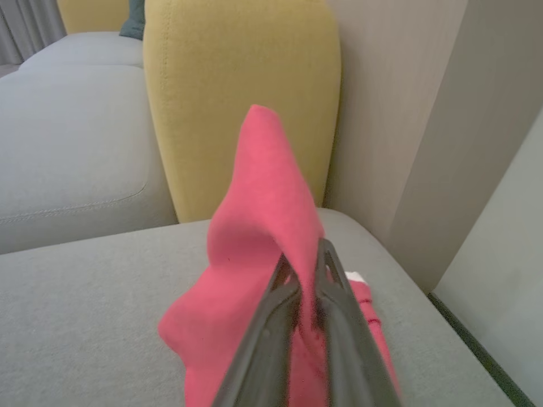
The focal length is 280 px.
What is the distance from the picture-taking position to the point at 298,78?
0.435 m

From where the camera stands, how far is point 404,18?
0.360 meters

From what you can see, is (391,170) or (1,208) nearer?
(391,170)

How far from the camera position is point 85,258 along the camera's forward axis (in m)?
0.362

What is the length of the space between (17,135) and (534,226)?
1043 mm

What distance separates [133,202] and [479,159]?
1.989ft

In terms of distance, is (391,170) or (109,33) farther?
(109,33)

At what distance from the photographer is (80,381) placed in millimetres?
232

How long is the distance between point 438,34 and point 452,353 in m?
0.355

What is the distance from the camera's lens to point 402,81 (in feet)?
1.250

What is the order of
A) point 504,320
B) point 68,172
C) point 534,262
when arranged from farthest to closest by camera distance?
point 68,172
point 504,320
point 534,262

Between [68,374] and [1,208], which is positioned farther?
[1,208]

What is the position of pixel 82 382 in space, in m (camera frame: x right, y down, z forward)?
(-0.156, 0.148, 0.232)

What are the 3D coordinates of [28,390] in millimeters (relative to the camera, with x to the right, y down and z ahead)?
(-196, 150, 225)

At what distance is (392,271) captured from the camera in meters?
0.336

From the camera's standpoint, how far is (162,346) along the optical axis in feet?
0.848

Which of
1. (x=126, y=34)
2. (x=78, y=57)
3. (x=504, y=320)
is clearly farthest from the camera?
(x=126, y=34)

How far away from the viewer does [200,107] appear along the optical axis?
42.8 centimetres

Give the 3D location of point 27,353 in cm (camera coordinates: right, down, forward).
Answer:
(-21.5, 13.2, 25.2)

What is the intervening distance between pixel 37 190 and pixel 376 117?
1.949 ft

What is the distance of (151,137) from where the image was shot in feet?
2.401

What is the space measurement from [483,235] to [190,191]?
1.835 feet

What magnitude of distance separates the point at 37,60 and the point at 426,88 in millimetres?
1620
